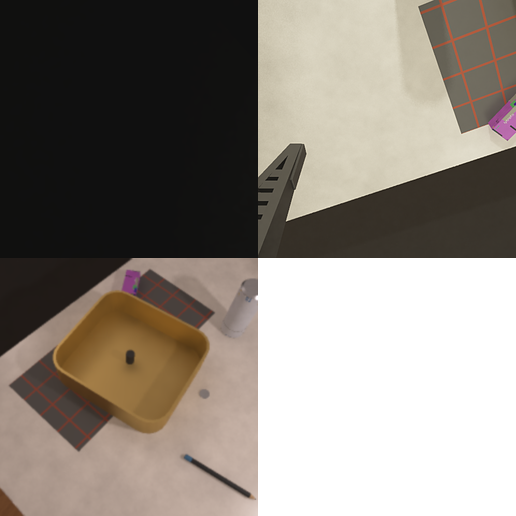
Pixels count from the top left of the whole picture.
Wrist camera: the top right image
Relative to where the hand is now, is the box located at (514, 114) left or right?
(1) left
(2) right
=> 2
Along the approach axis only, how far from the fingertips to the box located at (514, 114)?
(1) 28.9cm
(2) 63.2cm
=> 1
